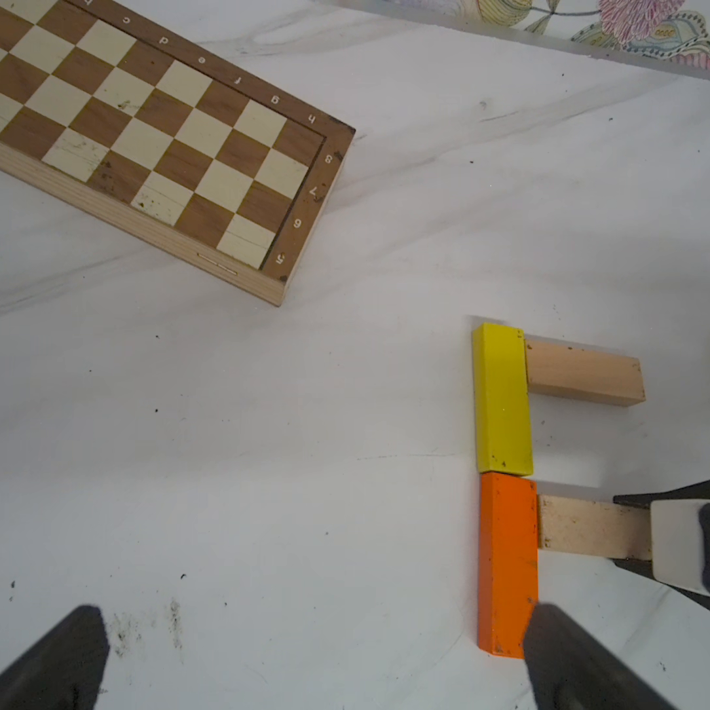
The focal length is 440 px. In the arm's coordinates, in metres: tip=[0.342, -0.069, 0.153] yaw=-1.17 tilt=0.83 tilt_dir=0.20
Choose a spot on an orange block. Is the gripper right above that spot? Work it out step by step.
Orange block: at (509, 495)
Spot straight below the gripper: (262, 584)
Gap right in the image: about 0.138 m
Gap up in the image: about 0.042 m
Image right, in the arm's axes = (cos(yaw), sin(yaw)) = (cos(-1.17), sin(-1.17)) = (0.390, -0.921)
Image up, in the arm's axes = (-sin(yaw), cos(yaw)) = (0.921, 0.390)
Move = gap right * image right + gap up * image up = 0.138 * (0.390, -0.921) + 0.042 * (0.921, 0.390) = (0.093, -0.111) m
Goal = tip + move = (0.342, -0.069) + (0.093, -0.111) = (0.435, -0.180) m
Length of the move = sqrt(0.093^2 + (-0.111)^2) = 0.145 m
Lined up (within 0.02 m)? 0.145 >= 0.02, so no
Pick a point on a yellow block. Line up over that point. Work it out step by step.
Yellow block: at (504, 429)
Spot straight below the gripper: (262, 584)
Gap right in the image: about 0.140 m
Gap up in the image: about 0.077 m
Image right, in the arm's axes = (cos(yaw), sin(yaw)) = (cos(-1.17), sin(-1.17)) = (0.390, -0.921)
Image up, in the arm's axes = (-sin(yaw), cos(yaw)) = (0.921, 0.390)
Move = gap right * image right + gap up * image up = 0.140 * (0.390, -0.921) + 0.077 * (0.921, 0.390) = (0.126, -0.099) m
Goal = tip + move = (0.342, -0.069) + (0.126, -0.099) = (0.468, -0.168) m
Length of the move = sqrt(0.126^2 + (-0.099)^2) = 0.160 m
Lined up to begin with (within 0.02 m)? 0.160 >= 0.02, so no
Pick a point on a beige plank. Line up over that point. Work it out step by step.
Beige plank: at (570, 372)
Spot straight below the gripper: (262, 584)
Gap right in the image: about 0.195 m
Gap up in the image: about 0.116 m
Image right, in the arm's axes = (cos(yaw), sin(yaw)) = (cos(-1.17), sin(-1.17)) = (0.390, -0.921)
Image up, in the arm's axes = (-sin(yaw), cos(yaw)) = (0.921, 0.390)
Move = gap right * image right + gap up * image up = 0.195 * (0.390, -0.921) + 0.116 * (0.921, 0.390) = (0.183, -0.134) m
Goal = tip + move = (0.342, -0.069) + (0.183, -0.134) = (0.525, -0.203) m
Length of the move = sqrt(0.183^2 + (-0.134)^2) = 0.227 m
Lined up to begin with (within 0.02 m)? 0.227 >= 0.02, so no
